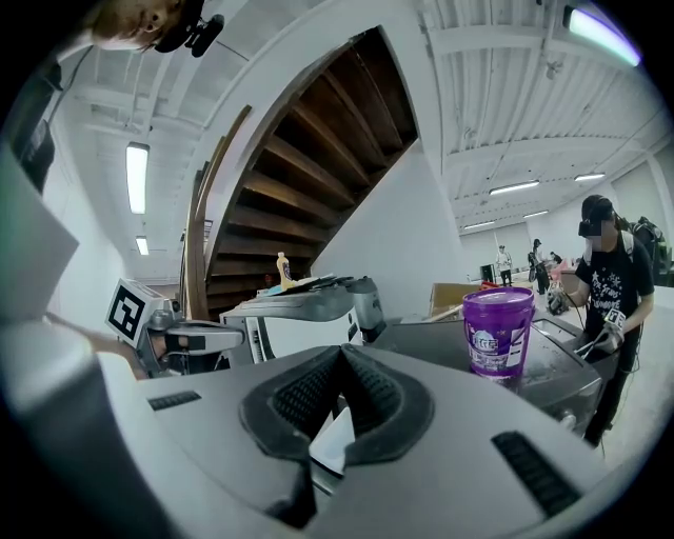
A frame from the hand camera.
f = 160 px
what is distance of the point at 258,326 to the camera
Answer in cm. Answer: Relative to the camera, the point at 258,326 sits at a depth of 59.1 centimetres.
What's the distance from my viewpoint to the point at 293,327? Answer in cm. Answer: Looking through the camera, the point at 293,327 is about 55.6 centimetres away.
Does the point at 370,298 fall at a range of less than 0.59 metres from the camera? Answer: no
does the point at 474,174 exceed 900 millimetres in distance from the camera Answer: yes
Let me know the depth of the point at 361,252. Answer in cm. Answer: From the lens, the point at 361,252 is about 177.1 centimetres away.
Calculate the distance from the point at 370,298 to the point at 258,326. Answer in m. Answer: The real-world distance between the point at 370,298 and the point at 258,326 is approximately 0.947 metres.
